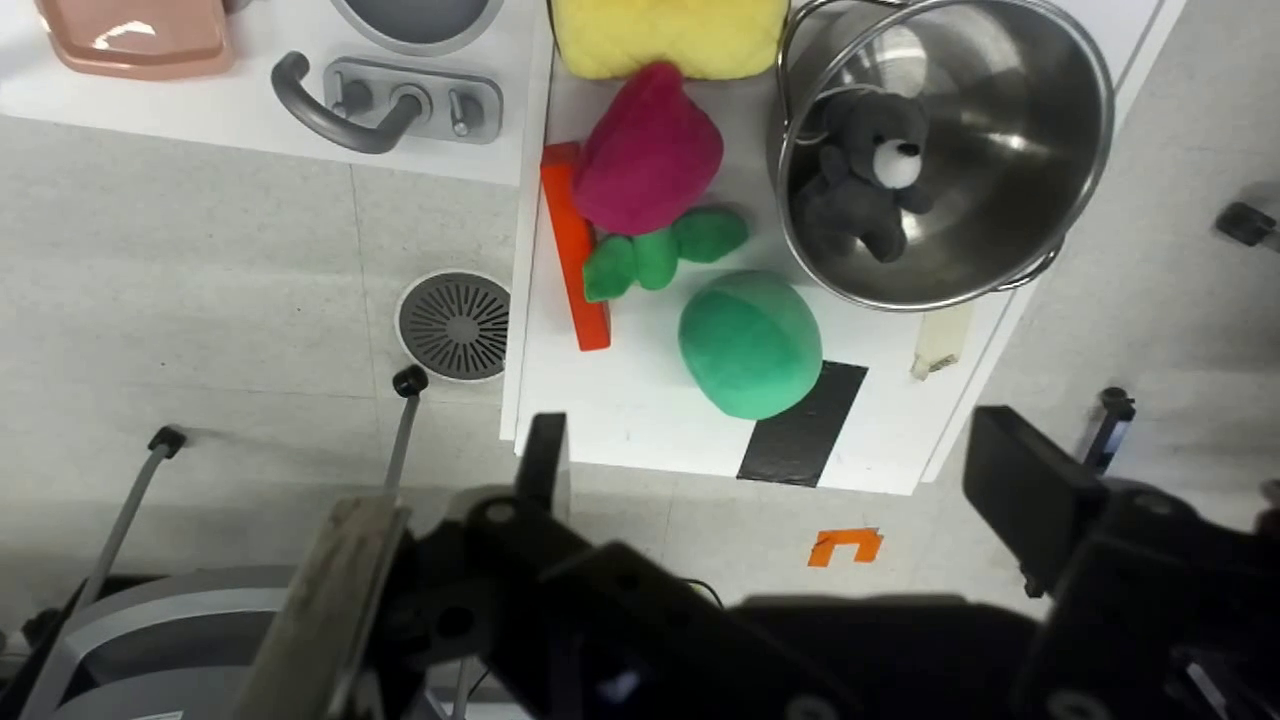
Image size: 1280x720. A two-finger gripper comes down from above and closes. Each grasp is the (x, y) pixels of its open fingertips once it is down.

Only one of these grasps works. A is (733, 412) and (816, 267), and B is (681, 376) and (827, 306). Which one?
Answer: B

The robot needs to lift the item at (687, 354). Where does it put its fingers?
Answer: [[662, 362], [835, 307]]

